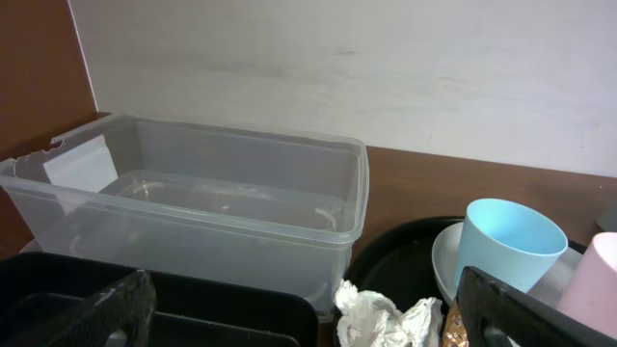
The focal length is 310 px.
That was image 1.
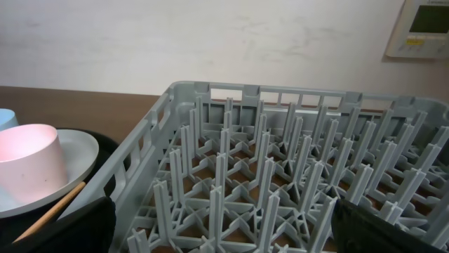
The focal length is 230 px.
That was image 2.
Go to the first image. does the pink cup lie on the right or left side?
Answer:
right
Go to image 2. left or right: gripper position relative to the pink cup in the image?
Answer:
right
